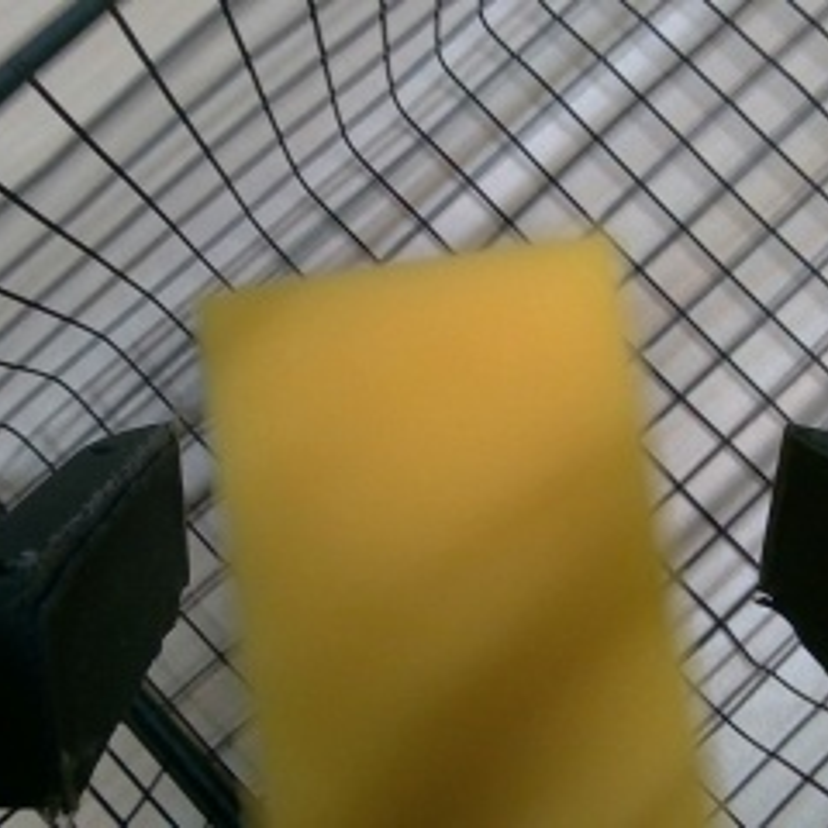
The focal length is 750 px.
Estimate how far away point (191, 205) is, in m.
0.16
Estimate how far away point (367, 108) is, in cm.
16.1
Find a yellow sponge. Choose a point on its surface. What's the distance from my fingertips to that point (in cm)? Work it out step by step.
Where the fingertips would meet: pixel (474, 464), depth ≈ 11.4 cm
Yellow sponge: pixel (457, 646), depth ≈ 11.1 cm
Ahead = object depth - fingertip depth = 11.1 - 11.4 = -0.3 cm
Right of the fingertips ≈ -0.3 cm
Down from the fingertips ≈ 2.7 cm
Total distance = √(ahead² + right² + down²) = √((-0.3)² + (-0.3)² + 2.7²) = 2.7 cm
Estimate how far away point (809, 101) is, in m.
0.16
